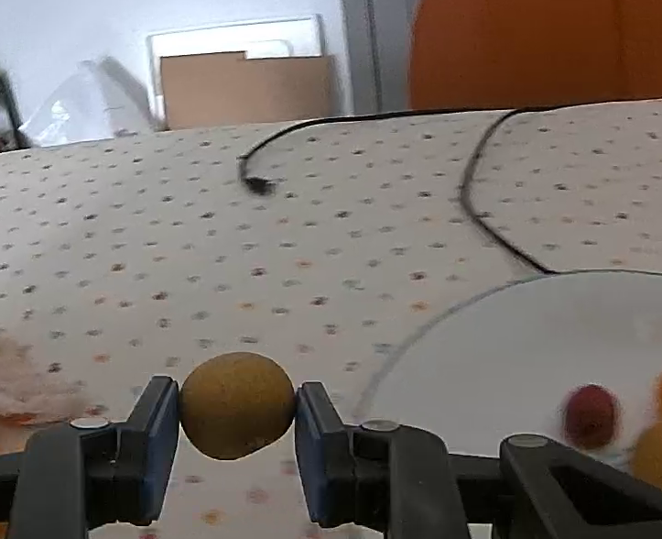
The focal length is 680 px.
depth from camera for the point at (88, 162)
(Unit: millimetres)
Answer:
about 539 millimetres
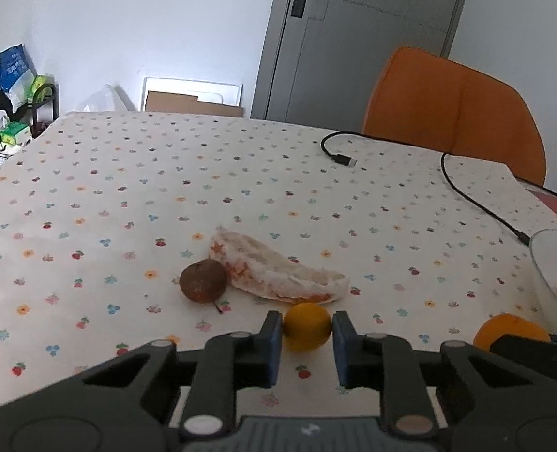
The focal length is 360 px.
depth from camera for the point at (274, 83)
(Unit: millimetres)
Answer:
about 1561 millimetres
